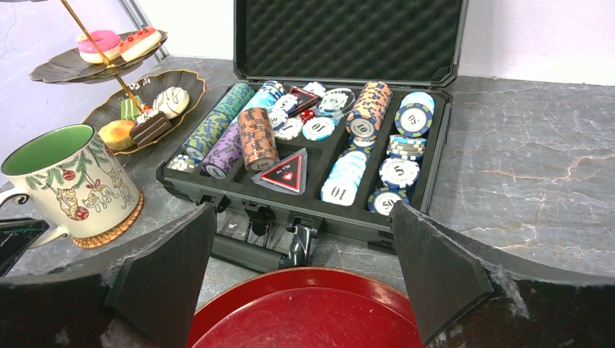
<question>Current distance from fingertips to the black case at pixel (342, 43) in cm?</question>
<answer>approx. 35.8 cm</answer>
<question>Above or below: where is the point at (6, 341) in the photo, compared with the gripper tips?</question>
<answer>below</answer>
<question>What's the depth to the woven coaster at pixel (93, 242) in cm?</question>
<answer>approx. 41.0 cm</answer>
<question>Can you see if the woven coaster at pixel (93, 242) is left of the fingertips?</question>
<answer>yes</answer>
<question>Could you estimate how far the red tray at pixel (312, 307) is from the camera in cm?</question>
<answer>approx. 29.2 cm</answer>
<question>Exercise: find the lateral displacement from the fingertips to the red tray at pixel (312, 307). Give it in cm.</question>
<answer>right 0.8 cm</answer>
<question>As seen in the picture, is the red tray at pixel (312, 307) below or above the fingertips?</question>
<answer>below</answer>
